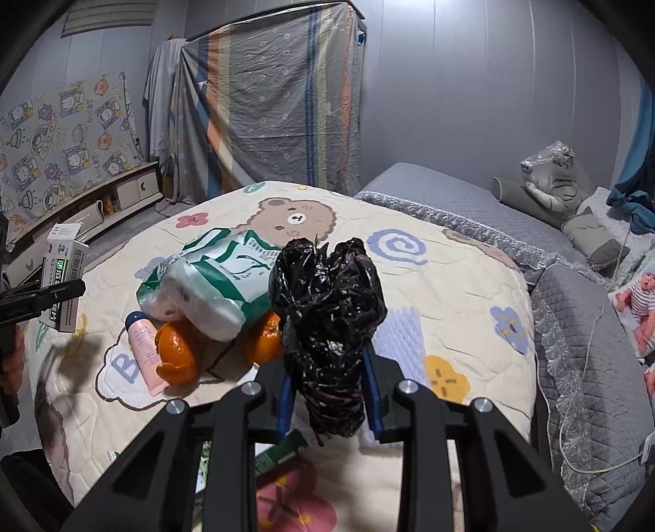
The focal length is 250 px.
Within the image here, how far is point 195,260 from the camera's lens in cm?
20.2

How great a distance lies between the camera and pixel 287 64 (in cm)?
113.0

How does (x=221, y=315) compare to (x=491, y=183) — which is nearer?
(x=221, y=315)

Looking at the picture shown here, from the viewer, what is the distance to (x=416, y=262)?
1.248 feet

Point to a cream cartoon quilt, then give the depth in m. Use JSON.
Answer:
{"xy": [430, 286], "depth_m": 0.333}

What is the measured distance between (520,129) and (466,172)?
1.967 feet

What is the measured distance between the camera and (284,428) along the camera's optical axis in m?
0.068

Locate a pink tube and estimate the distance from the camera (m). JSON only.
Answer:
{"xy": [143, 351], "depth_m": 0.203}

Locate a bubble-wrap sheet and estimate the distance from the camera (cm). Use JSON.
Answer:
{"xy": [399, 339], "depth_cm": 23.3}

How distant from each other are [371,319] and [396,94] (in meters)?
1.981

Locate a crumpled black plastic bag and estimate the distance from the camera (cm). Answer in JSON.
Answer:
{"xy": [327, 323], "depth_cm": 10.8}

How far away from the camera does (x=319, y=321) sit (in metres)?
0.109

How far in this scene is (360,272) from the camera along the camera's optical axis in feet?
0.450

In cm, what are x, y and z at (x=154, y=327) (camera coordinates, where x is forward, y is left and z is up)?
(23.2, 19.5, -5.5)

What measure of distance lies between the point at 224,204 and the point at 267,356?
46.1cm

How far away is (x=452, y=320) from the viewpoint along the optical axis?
0.919ft

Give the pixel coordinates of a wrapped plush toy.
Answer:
(552, 180)

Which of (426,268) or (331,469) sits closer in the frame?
(331,469)

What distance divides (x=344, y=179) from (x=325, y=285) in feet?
5.028

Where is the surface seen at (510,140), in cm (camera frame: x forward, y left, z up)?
(126.2, -133.5, 101.1)

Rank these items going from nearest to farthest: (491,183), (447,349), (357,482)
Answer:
(357,482) → (447,349) → (491,183)

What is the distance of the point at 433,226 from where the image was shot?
0.499 m
